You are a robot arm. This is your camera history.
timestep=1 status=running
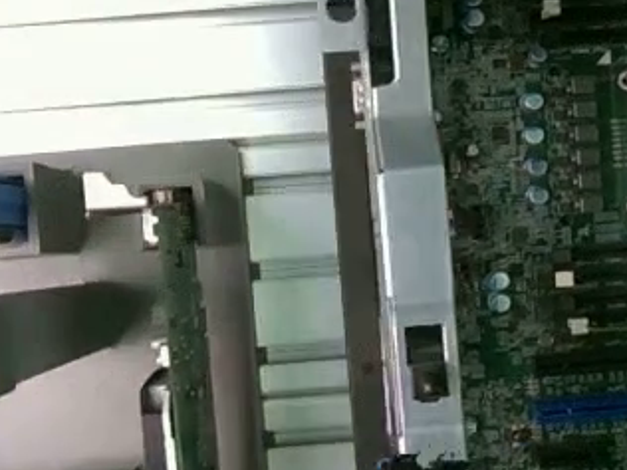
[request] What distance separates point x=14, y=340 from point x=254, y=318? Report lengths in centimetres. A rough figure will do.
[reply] 14
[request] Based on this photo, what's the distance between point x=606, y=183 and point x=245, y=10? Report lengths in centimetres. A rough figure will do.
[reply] 18
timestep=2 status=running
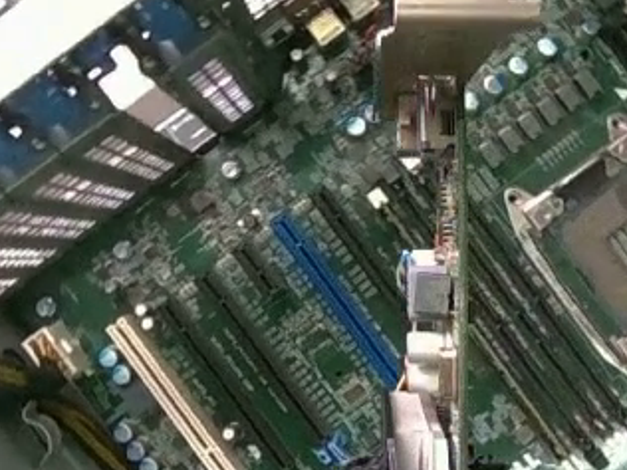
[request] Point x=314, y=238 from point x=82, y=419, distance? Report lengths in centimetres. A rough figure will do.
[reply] 12
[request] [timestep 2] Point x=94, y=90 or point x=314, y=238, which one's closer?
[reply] point x=94, y=90
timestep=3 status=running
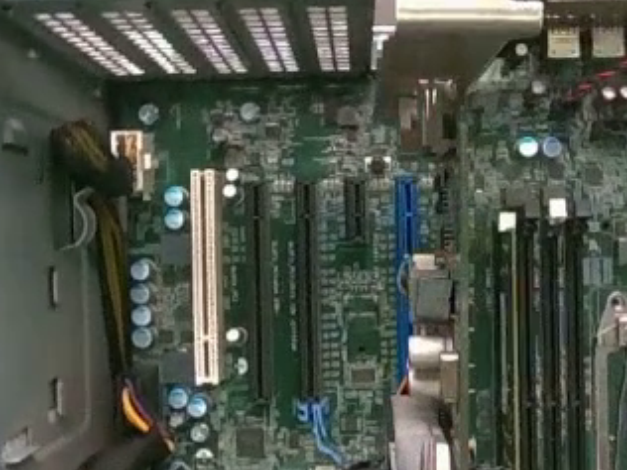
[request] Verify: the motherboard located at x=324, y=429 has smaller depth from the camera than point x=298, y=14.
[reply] No.
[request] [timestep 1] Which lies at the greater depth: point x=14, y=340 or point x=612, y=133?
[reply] point x=612, y=133
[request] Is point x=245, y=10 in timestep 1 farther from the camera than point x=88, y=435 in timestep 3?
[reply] Yes.
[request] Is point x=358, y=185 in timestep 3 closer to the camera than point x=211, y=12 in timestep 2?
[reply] No.
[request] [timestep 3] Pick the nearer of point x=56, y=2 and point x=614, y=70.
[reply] point x=56, y=2
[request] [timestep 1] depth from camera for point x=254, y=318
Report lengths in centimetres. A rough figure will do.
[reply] 37
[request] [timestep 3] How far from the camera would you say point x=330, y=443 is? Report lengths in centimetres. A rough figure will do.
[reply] 32
